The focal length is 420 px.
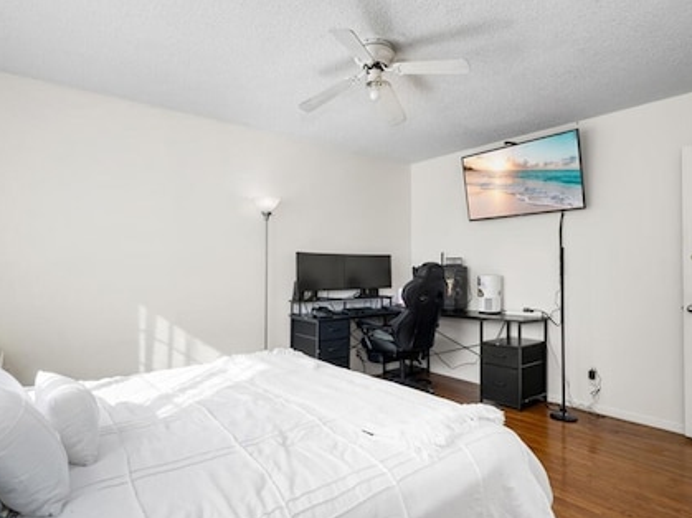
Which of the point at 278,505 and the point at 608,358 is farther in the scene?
the point at 608,358

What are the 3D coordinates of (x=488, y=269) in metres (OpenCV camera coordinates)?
(1.48, 0.12, 4.28)

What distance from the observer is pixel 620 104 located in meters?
3.21

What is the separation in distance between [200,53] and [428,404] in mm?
2351

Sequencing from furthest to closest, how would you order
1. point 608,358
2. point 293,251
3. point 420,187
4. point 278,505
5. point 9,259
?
point 420,187 → point 293,251 → point 608,358 → point 9,259 → point 278,505

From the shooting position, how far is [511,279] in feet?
13.4

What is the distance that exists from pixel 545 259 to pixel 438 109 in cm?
169

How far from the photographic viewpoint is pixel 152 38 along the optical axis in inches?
95.1

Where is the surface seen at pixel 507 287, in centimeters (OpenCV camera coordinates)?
(162, 29, 410)

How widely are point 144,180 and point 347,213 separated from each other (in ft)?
6.55

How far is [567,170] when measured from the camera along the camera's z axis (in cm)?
350

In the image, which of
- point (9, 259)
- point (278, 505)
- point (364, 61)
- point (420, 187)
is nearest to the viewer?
point (278, 505)

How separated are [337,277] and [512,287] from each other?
1.75 m

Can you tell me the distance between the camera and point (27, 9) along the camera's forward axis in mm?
2162

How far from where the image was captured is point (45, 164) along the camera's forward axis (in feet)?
9.73

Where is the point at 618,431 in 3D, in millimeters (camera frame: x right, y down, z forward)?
(2025, 1281, 2990)

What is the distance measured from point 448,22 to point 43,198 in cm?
281

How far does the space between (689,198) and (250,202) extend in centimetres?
344

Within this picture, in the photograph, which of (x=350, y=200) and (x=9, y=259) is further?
(x=350, y=200)

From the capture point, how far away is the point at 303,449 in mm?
1326

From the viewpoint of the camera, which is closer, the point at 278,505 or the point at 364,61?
the point at 278,505

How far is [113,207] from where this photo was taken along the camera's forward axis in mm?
3209

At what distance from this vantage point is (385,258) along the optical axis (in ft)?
15.6
